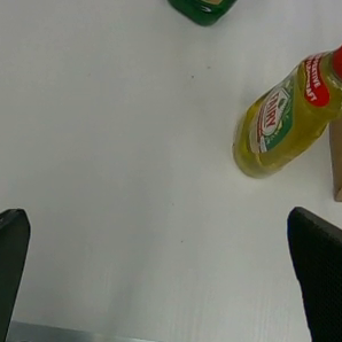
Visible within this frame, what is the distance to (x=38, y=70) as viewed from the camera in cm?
47.9

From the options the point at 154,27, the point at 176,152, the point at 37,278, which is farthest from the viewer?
the point at 154,27

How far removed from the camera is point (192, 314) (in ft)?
1.447

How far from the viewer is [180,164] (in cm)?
48.1

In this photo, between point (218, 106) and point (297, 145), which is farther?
point (218, 106)

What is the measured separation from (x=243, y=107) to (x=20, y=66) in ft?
0.830

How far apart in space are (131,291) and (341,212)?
24.6 centimetres

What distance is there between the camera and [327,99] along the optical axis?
1.133 ft

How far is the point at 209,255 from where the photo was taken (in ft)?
1.510

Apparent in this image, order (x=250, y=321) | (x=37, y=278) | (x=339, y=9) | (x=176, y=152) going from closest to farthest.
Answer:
(x=37, y=278) < (x=250, y=321) < (x=176, y=152) < (x=339, y=9)

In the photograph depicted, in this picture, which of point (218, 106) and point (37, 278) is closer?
point (37, 278)

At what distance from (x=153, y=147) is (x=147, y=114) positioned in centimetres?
3.8

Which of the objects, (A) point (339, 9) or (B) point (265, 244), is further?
(A) point (339, 9)

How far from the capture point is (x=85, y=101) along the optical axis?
48.0cm

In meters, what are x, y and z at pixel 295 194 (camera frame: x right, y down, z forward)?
(0.136, 0.026, 0.497)

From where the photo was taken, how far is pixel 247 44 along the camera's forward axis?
0.540 metres

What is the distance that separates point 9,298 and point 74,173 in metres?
0.331

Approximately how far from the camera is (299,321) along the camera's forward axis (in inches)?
18.11

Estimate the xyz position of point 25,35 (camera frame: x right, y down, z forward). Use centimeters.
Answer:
(-16.2, -15.1, 48.8)

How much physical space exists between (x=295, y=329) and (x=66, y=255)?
0.241m

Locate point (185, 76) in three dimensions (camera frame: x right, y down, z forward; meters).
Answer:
(0.016, -0.108, 0.511)

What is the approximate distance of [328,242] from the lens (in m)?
0.115

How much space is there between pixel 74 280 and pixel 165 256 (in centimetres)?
9.3
